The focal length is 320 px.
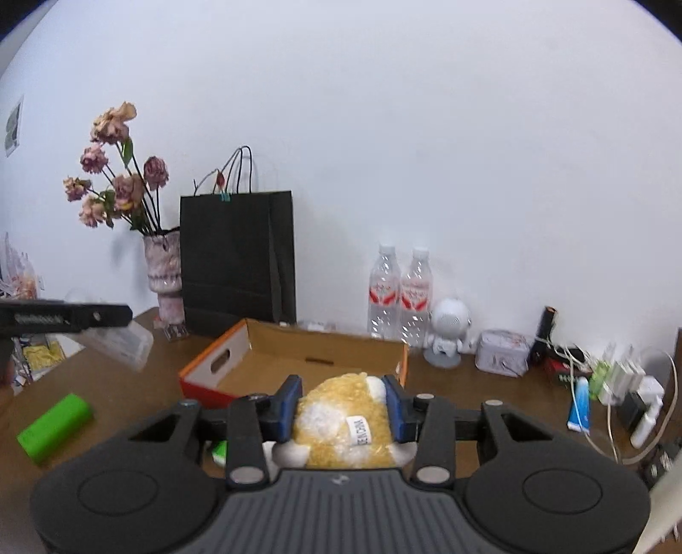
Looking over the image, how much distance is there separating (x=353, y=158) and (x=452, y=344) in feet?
1.41

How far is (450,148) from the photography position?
0.54 m

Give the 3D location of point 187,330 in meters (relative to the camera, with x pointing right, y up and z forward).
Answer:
(-0.381, -0.060, 0.703)

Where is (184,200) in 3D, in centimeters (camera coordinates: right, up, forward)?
(-35.3, 23.1, 60.9)

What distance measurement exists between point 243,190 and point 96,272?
76.0 cm

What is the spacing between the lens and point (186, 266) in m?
0.65

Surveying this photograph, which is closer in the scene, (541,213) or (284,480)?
(284,480)

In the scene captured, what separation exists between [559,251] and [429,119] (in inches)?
14.96

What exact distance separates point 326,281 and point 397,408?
61.7cm

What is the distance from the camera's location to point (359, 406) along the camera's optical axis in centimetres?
10.6

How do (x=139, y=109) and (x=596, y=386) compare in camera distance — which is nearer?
(x=596, y=386)

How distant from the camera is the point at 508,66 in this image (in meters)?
0.44

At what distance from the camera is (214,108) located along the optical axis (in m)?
0.62

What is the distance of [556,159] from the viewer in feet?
1.58

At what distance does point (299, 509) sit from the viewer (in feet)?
0.15

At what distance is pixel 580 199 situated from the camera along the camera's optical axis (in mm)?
491

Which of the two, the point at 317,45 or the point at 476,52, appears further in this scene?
the point at 317,45

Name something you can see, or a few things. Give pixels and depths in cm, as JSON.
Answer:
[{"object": "cardboard box", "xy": [239, 341], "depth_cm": 60.1}, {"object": "plush toy", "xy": [341, 431], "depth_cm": 9.7}]
